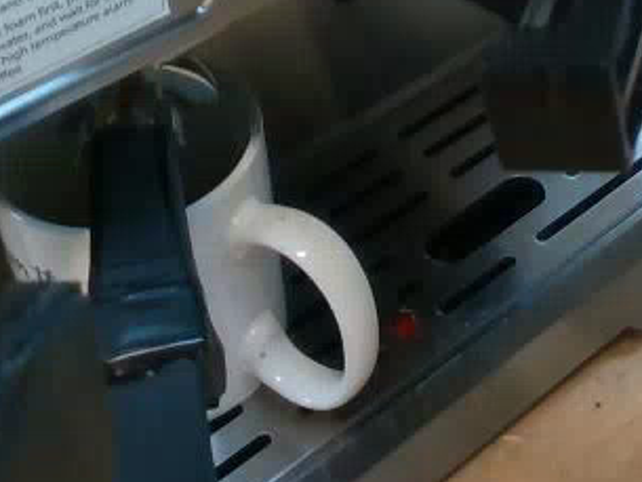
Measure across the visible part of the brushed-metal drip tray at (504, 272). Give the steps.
Actual size: about 13.0 cm
Edge pixels: (329, 140), (528, 406)
Size in pixels = sqrt((528 - 329)^2 + (406 - 140)^2) = 332 px
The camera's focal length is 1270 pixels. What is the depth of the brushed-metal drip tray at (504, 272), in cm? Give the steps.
Depth = focal length * actual size / size in pixels = 1270 * 13.0 / 332 = 49.7 cm
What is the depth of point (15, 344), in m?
0.10
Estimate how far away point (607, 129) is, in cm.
17.7
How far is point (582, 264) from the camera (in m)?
0.46
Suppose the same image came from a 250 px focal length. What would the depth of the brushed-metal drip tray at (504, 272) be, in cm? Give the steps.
Depth = focal length * actual size / size in pixels = 250 * 13.0 / 332 = 9.8 cm
